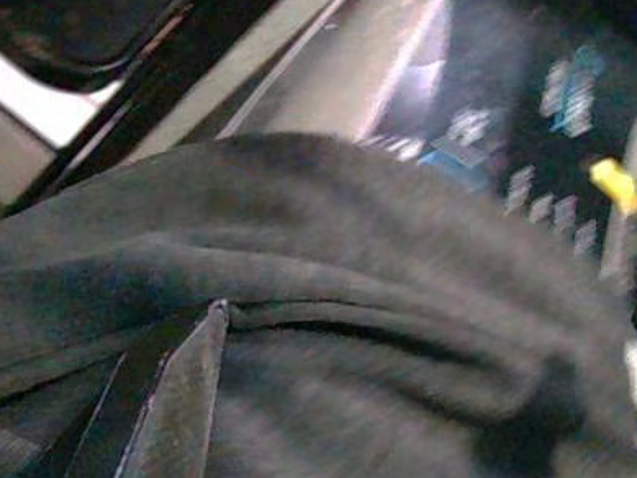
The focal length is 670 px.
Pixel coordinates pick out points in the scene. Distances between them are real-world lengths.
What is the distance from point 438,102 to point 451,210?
0.210ft

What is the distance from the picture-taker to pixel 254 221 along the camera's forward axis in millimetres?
145

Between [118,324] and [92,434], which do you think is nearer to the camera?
[92,434]

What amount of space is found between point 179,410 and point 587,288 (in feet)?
0.32

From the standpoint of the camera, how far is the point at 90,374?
117 millimetres

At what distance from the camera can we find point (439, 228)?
5.66 inches

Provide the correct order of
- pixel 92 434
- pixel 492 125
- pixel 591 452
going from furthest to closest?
pixel 492 125 > pixel 591 452 > pixel 92 434

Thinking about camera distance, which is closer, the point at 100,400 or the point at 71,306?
the point at 100,400

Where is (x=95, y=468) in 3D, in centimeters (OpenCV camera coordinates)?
(-2.4, 2.5, 7.4)

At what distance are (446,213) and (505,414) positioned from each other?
0.05 meters

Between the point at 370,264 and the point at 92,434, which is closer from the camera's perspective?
the point at 92,434

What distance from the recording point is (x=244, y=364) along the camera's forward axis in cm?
12.0

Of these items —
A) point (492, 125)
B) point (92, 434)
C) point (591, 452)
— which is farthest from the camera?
point (492, 125)

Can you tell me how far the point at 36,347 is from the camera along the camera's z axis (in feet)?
0.39

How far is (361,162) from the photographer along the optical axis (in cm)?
15.2

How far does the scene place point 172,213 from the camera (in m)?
0.14

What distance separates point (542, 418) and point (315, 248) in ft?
0.18

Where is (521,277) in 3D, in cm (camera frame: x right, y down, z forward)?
(4.4, 0.8, 14.0)

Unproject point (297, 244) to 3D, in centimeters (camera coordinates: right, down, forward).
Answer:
(-0.4, 0.1, 14.1)

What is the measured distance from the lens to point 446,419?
117 mm

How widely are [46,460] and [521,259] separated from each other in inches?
4.06

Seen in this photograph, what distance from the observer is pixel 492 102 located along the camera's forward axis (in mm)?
204

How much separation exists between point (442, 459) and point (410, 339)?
2.1 centimetres
